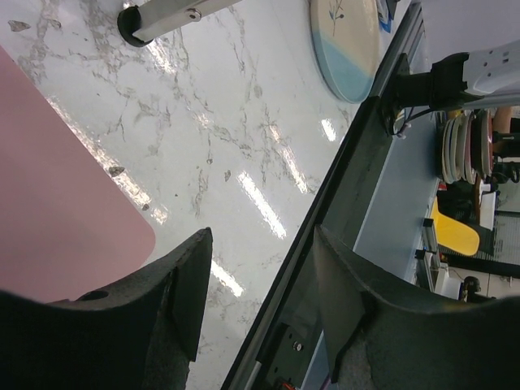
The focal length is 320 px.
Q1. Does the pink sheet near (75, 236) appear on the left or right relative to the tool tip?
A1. left

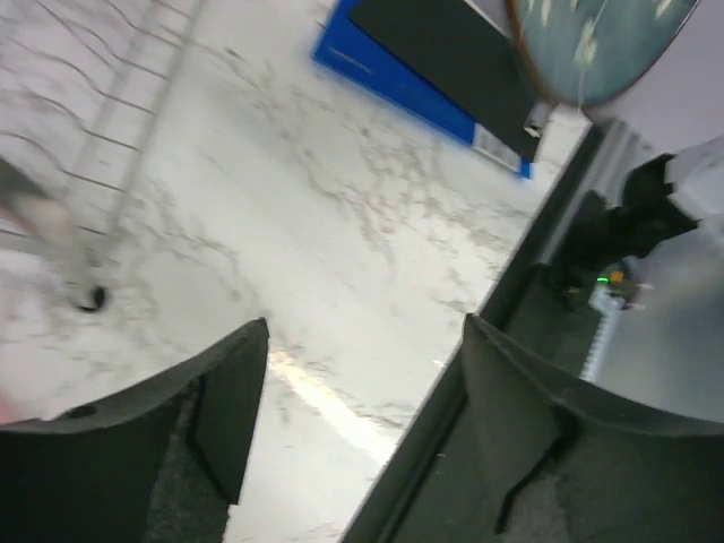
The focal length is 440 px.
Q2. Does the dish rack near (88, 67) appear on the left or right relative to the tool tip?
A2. left

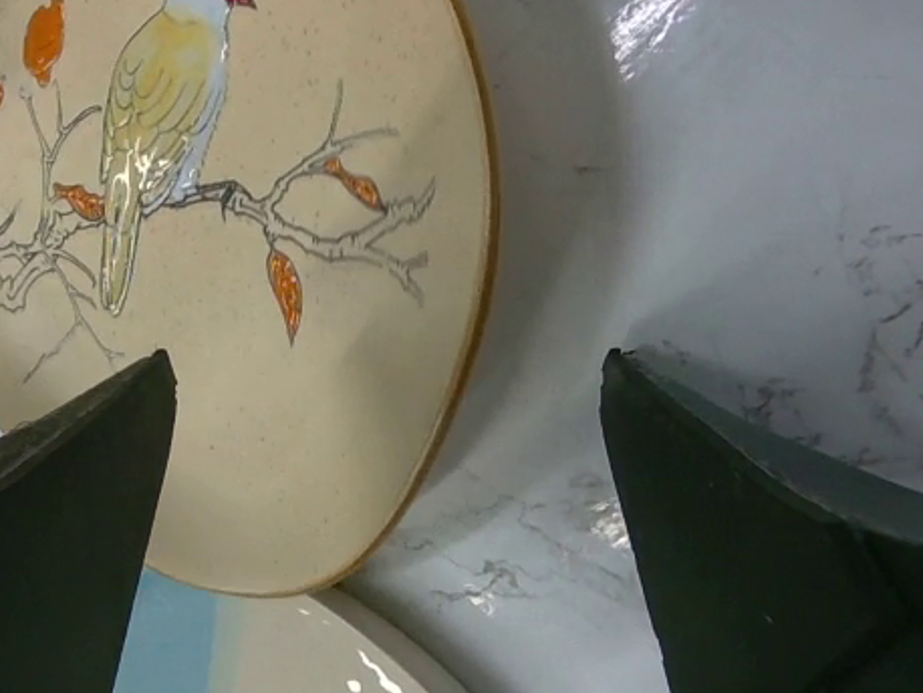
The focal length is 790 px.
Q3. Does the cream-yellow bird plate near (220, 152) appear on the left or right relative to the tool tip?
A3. left

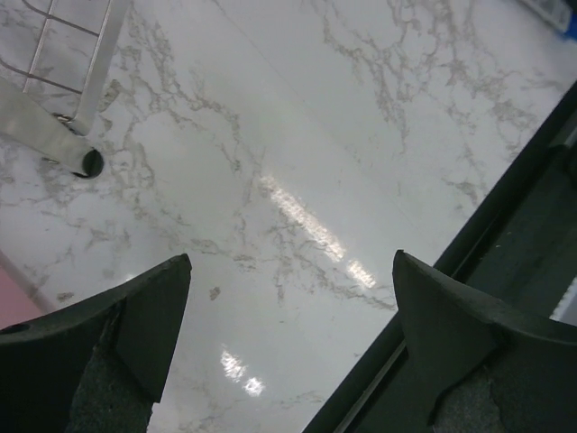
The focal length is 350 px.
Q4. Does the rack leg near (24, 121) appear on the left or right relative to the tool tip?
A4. left

